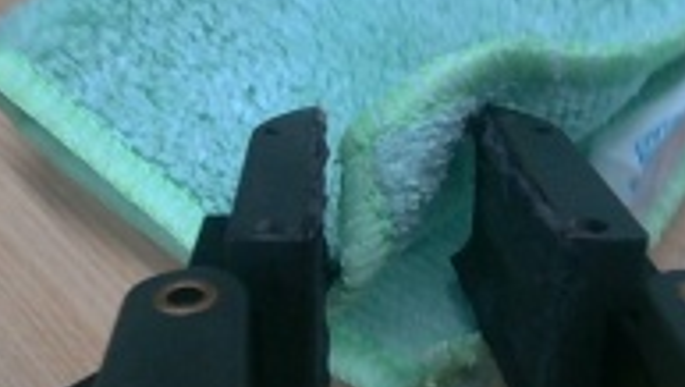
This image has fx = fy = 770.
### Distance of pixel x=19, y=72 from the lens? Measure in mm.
149mm

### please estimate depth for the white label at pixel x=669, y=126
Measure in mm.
99mm

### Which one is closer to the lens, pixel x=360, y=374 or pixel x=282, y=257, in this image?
pixel x=282, y=257

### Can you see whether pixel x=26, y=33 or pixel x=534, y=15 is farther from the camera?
pixel x=26, y=33

